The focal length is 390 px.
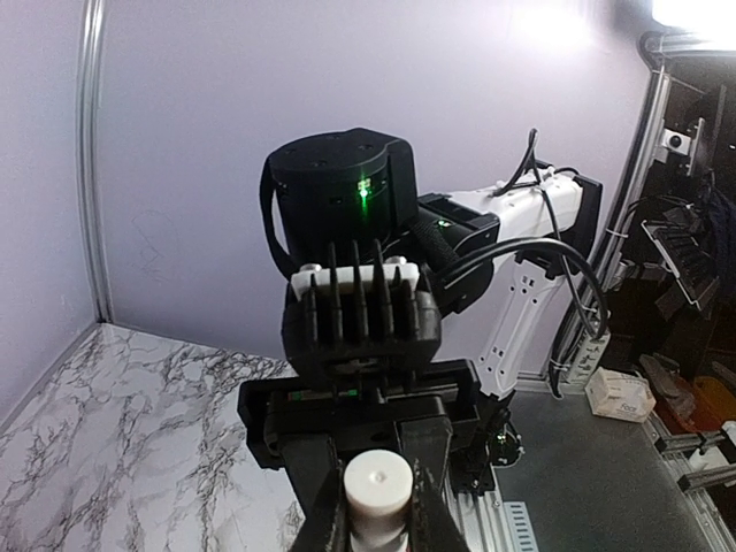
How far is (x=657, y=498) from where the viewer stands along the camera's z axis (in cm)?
50.9

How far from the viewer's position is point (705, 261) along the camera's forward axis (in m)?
0.657

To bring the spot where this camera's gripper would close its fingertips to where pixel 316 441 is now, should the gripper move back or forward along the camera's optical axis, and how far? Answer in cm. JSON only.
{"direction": "forward", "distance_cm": 4.1}

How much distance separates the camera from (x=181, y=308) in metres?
0.732

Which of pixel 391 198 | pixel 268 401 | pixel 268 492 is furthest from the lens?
pixel 268 492

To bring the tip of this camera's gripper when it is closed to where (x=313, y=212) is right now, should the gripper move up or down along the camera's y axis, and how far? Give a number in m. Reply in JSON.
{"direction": "up", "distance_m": 0.085}

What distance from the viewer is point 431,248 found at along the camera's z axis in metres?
0.226

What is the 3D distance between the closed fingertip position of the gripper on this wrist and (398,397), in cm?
6.0

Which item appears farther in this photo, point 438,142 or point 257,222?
point 257,222

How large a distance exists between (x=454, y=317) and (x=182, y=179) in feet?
1.878

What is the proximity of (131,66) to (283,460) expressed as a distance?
2.376ft

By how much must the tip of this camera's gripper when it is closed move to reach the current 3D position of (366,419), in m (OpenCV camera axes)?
(-0.004, -0.002, 0.047)

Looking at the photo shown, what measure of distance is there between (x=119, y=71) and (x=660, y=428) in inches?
52.62

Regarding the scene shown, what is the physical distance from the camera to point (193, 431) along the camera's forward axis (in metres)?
0.523

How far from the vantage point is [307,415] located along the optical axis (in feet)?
0.466

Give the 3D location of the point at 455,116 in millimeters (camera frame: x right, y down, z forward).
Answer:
(129, -267, 576)

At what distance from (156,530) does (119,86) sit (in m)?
0.719

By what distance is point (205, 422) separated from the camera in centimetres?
54.5

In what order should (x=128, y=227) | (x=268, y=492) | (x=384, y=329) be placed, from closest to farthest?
(x=384, y=329) → (x=268, y=492) → (x=128, y=227)

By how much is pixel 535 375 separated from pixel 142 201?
0.891 m

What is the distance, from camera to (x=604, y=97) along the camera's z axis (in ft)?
1.780

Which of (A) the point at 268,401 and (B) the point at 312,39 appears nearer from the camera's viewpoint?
(A) the point at 268,401

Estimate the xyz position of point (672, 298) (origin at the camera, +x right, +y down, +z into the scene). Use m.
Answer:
(1.086, 0.054, 1.137)

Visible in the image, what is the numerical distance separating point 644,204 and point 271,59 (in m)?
0.698

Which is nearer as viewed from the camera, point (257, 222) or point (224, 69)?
point (224, 69)

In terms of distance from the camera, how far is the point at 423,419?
0.140 meters

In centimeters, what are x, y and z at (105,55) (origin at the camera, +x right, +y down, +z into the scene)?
(-49.9, -42.1, 51.3)
